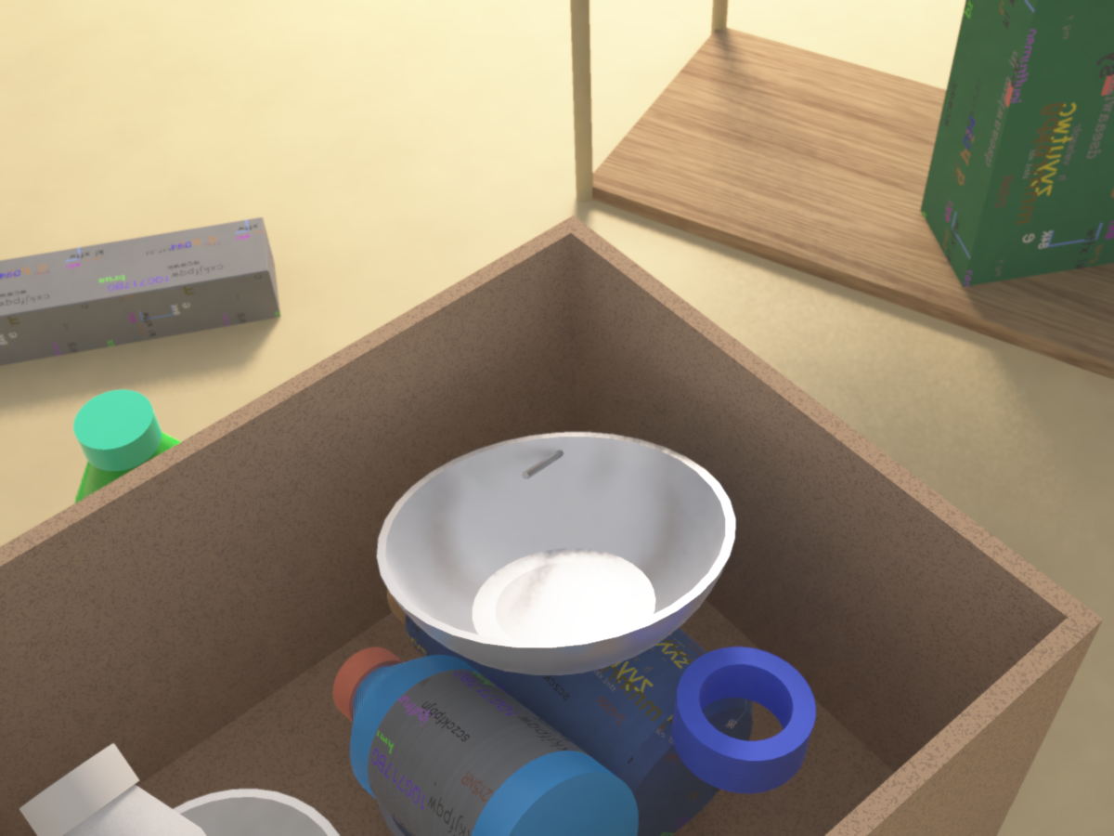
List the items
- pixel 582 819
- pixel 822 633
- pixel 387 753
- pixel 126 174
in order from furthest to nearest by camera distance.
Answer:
pixel 126 174 → pixel 822 633 → pixel 387 753 → pixel 582 819

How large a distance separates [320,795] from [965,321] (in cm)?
42.2

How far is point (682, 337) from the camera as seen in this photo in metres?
0.534

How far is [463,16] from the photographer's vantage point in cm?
96.9

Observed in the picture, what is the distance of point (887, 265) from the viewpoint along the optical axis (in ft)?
2.536

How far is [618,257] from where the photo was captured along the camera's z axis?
0.551m

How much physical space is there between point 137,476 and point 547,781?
0.181 meters

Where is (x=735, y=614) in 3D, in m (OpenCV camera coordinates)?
(0.081, 0.089, 0.623)

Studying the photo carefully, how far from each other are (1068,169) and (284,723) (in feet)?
1.560

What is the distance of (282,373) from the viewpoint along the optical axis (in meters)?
0.749

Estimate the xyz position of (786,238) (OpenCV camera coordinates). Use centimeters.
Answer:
(13.3, -10.4, 79.1)

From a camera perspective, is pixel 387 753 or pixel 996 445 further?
pixel 996 445

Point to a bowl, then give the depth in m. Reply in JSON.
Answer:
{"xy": [557, 551], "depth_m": 0.535}

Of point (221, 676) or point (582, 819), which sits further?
point (221, 676)

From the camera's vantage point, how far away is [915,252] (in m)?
0.779

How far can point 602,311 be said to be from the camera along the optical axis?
57.5 centimetres

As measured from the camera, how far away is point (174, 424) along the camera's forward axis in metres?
0.728

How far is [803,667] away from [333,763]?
0.682 ft
